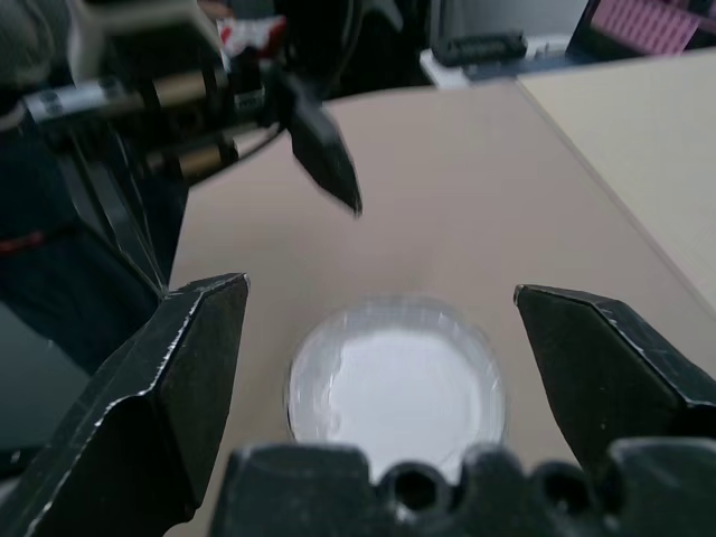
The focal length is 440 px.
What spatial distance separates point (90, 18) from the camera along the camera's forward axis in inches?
6.02

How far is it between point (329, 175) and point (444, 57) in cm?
82.2

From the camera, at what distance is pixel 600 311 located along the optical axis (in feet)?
0.241

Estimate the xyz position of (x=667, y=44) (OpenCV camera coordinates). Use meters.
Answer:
(0.536, -0.377, 0.743)

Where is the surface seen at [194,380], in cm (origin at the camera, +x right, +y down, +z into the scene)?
(-2.4, 1.8, 6.7)

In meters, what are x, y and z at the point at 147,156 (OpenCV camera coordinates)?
(-0.088, -0.047, 0.189)

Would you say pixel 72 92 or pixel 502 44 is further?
pixel 502 44

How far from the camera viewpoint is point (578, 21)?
35.68 inches

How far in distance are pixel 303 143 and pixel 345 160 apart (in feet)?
0.058

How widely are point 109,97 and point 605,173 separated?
0.425m

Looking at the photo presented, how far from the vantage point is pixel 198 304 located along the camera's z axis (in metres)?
0.074

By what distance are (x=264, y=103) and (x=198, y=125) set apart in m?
0.040

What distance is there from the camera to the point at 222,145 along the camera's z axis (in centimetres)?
20.5

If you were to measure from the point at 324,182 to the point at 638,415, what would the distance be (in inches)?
5.48

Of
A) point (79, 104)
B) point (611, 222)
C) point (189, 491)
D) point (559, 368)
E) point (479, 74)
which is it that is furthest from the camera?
point (479, 74)

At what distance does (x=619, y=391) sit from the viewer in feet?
0.223

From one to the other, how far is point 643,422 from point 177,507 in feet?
0.230

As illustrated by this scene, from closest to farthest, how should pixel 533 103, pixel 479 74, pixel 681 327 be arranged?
pixel 681 327, pixel 533 103, pixel 479 74

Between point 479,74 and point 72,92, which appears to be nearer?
point 72,92

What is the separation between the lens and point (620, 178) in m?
0.418

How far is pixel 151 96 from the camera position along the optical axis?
173mm

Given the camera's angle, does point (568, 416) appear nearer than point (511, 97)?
Yes

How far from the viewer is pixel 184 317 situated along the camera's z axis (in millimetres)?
70
